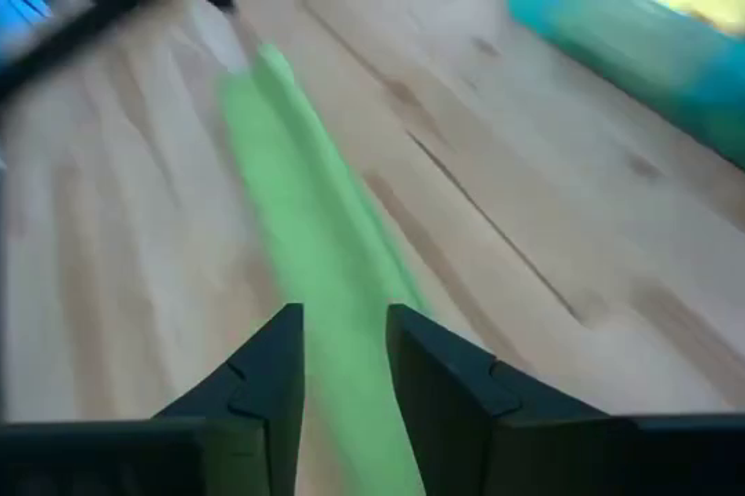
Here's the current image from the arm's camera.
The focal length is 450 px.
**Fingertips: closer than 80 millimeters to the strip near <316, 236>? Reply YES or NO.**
NO.

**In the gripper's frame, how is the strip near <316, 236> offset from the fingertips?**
Left: 9 millimeters / down: 46 millimeters / forward: 190 millimeters.

